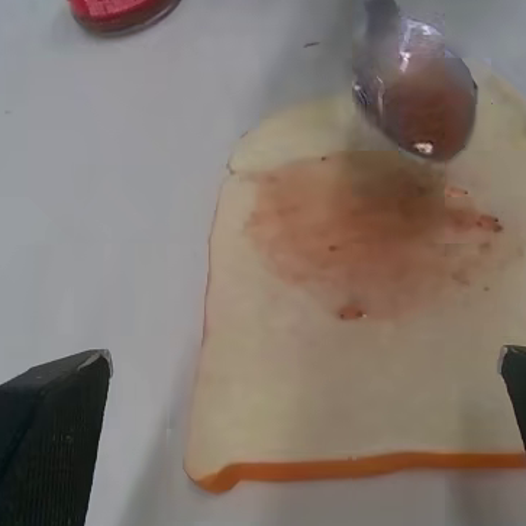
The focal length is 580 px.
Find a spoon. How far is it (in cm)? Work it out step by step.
Pixel: (415, 89)
Edges: (355, 99), (439, 32)
Size in pixels = sqrt((439 - 355)^2 + (99 - 32)^2) = 107 px
Physical size ≈ 2.5 cm
Depth = focal length * physical size / size in pixels = 580 * 2.5 / 107 = 13.6 cm
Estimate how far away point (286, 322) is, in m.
0.16
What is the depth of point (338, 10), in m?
0.25
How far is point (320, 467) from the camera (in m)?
0.14
